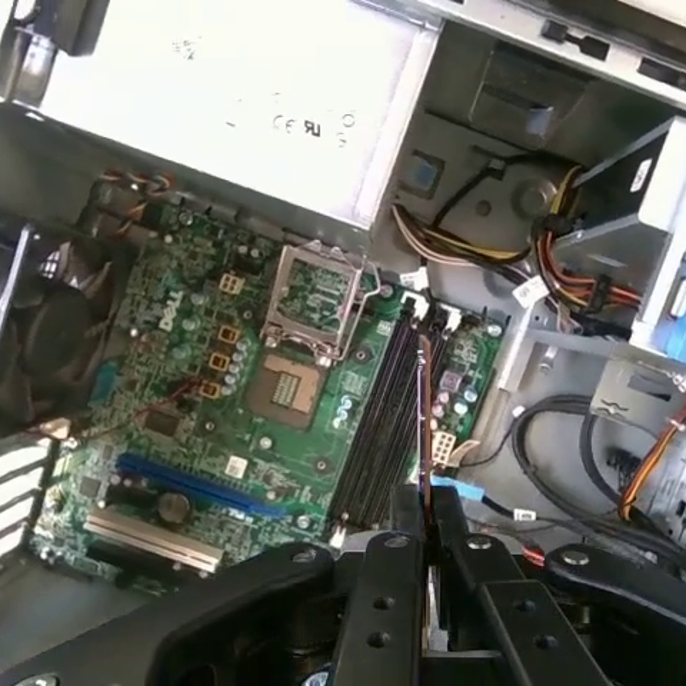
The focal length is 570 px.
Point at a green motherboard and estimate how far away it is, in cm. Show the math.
Pixel: (236, 410)
Edges: (180, 535), (281, 242)
Size in pixels = sqrt((281 - 180)^2 + (535 - 242)^2) = 310 px
Actual size: about 19.9 cm
Distance from the camera = focal length * actual size / size in pixels = 570 * 19.9 / 310 = 36.6 cm
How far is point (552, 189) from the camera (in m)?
0.360
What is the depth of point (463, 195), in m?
0.357
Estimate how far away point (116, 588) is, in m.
0.368
